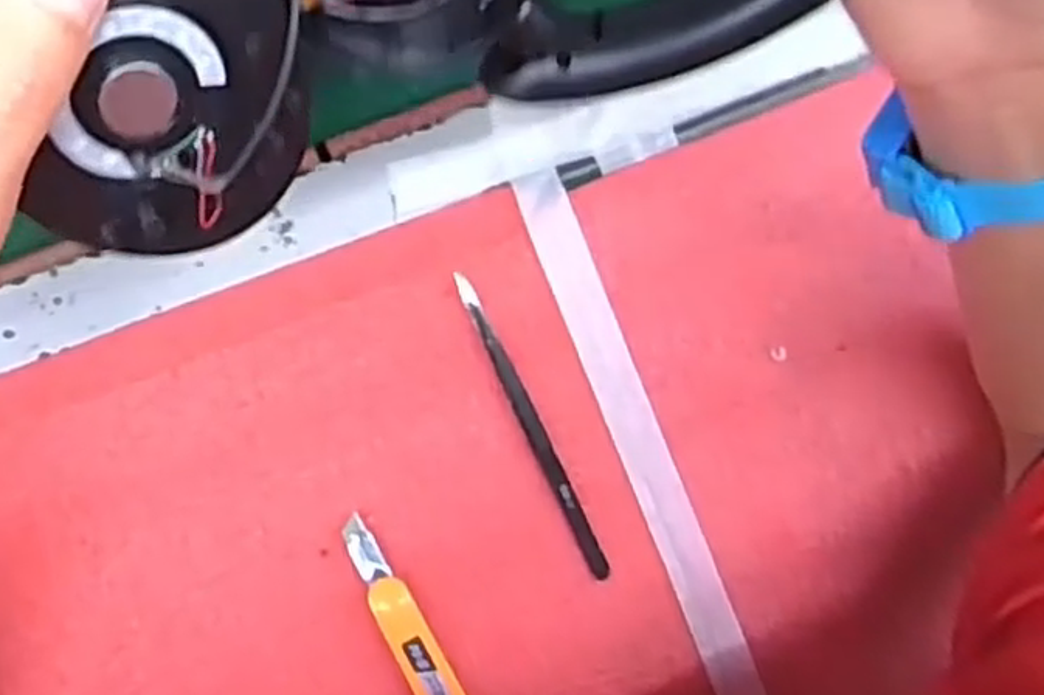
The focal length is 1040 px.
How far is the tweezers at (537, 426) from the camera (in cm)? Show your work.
Opposite edges: (459, 273), (605, 579)
Real size across the view: about 13.6 cm
Size in pixels = sqrt((605 - 459)^2 + (579 - 273)^2) = 339 px
Depth = focal length * real size / size in pixels = 1040 * 13.6 / 339 = 41.7 cm
